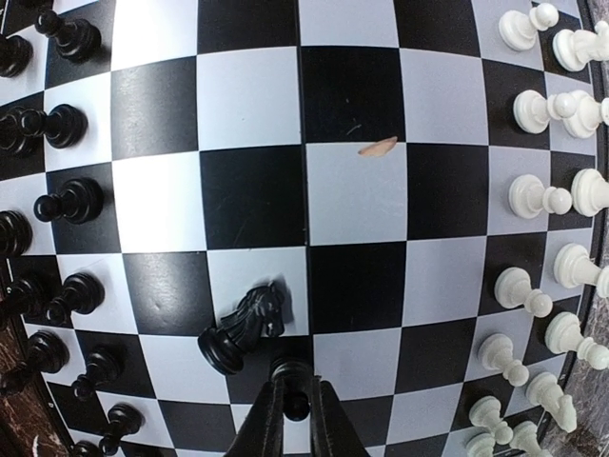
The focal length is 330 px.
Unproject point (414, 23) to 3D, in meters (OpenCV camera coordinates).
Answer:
(0.039, -0.068, 0.089)

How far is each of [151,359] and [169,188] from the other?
65mm

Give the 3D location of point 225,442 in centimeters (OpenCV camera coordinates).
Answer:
(-3.0, 9.2, 11.9)

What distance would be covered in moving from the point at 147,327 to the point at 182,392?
0.03 meters

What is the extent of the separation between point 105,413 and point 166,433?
0.102 feet

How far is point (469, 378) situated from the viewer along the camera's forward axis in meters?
0.11

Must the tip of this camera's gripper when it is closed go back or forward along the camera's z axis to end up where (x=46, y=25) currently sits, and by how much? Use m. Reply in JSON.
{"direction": "back", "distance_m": 0.028}

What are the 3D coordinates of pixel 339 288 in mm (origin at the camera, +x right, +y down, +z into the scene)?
(14, 19, 105)

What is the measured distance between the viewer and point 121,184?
0.319 feet

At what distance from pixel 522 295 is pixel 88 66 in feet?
0.57

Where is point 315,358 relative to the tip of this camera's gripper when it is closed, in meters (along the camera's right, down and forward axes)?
(0.007, -0.006, 0.016)

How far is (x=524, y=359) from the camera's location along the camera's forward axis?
11.4 centimetres

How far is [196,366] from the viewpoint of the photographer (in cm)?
11.0

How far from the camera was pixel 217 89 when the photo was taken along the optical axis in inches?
3.64

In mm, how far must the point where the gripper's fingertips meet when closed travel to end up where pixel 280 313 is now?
27

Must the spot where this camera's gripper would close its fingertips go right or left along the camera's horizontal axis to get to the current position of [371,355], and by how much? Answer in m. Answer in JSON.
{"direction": "right", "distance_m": 0.027}

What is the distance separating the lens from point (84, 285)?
0.10 metres

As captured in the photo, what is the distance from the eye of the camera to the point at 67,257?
10.2 centimetres

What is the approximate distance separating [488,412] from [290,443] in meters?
0.10

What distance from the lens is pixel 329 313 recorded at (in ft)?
0.35

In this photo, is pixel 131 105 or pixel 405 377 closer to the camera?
pixel 131 105

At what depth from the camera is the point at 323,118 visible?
0.10 metres

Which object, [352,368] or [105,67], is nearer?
[105,67]
